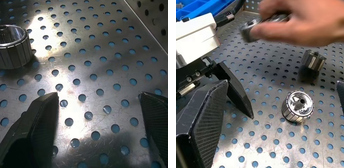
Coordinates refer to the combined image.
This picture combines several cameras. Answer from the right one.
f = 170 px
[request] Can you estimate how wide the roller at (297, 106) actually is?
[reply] 4.2 centimetres
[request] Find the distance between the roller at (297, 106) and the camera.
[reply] 20.3 centimetres
